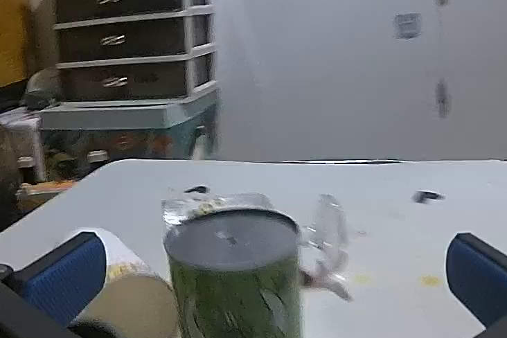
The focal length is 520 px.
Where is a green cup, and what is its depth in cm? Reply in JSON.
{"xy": [235, 293], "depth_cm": 24.6}
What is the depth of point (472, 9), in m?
1.113
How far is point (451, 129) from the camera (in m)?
1.186
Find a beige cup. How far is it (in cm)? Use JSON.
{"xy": [133, 312], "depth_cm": 27.9}
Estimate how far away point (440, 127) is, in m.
1.191
